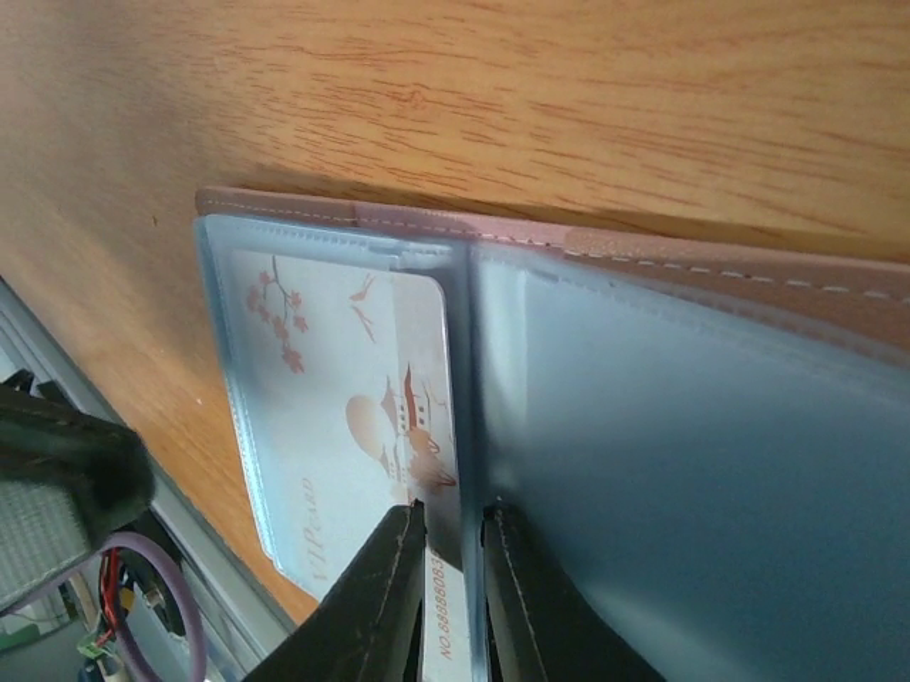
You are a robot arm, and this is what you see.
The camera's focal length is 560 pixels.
Would you say the card holder at pixel (684,419) is less than 3.3 in from the gripper's fingertips?
yes
